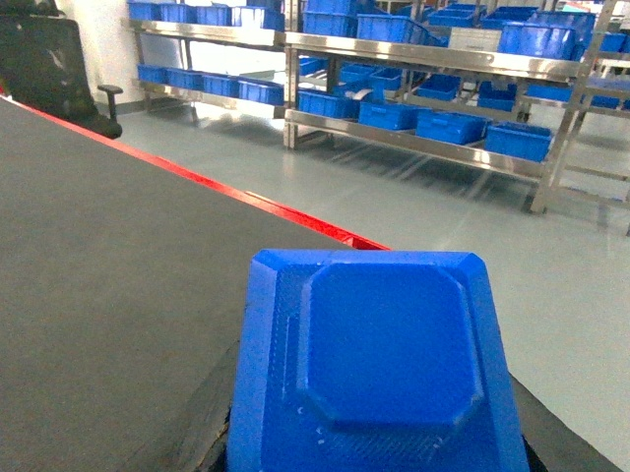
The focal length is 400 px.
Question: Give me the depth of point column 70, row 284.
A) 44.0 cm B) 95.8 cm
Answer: A) 44.0 cm

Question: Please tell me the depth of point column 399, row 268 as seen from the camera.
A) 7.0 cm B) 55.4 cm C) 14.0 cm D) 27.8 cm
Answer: A) 7.0 cm

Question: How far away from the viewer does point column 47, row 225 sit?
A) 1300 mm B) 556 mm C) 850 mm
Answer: B) 556 mm

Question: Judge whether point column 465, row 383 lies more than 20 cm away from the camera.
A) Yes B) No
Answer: B) No

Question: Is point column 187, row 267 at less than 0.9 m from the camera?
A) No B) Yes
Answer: B) Yes

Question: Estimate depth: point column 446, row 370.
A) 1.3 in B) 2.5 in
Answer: B) 2.5 in

